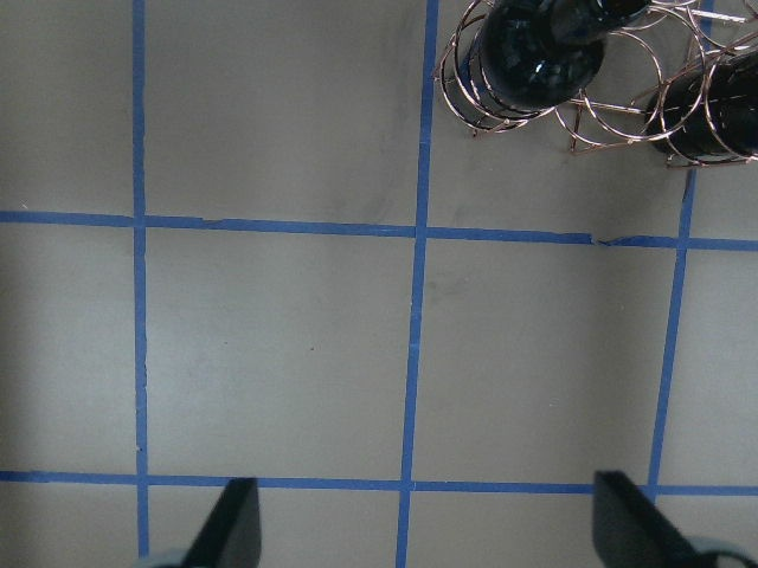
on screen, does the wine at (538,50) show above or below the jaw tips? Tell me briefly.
In the image, the wine at (538,50) is above the jaw tips.
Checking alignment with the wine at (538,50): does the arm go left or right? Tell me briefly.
From what I can see, right.
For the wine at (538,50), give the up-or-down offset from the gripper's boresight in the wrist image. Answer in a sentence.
Go 17.1 cm up.
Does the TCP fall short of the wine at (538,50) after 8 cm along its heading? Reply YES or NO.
YES
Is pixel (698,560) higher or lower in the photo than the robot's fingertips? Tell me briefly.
In the photo, pixel (698,560) appears lower than the robot's fingertips.
